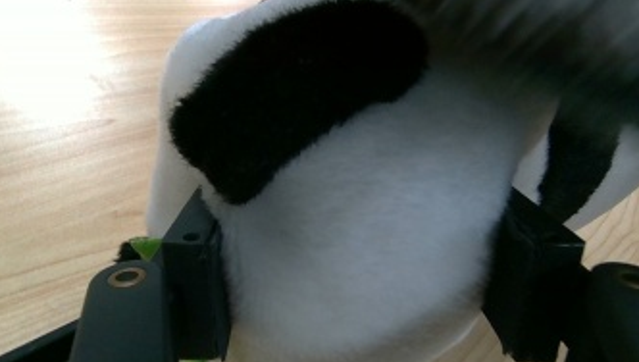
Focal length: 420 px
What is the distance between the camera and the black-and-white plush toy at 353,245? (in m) about 0.081 meters
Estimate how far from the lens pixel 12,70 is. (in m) about 0.218 meters
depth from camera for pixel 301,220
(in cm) about 8.1 centimeters
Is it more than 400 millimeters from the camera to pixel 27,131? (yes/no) no
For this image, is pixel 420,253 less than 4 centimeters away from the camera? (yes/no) no
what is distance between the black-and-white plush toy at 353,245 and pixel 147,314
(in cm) about 3.9 centimeters
